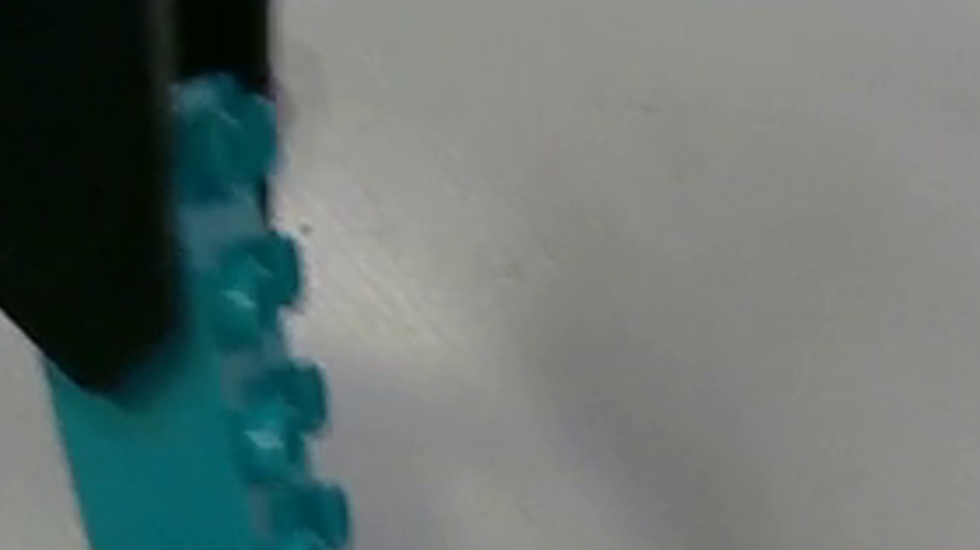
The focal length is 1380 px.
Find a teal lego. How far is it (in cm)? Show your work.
Location: (211, 523)
Endpoints: (53, 405), (294, 360)
Size in the image = √((294 − 53)² + (405 − 360)²) = 245 px
Real size ≈ 2.6 cm
Distance from the camera = focal length × real size / size in the image = 1380 × 2.6 / 245 = 14.6 cm
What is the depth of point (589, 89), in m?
0.41
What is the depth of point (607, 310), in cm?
39.8
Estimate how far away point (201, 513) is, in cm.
14.1
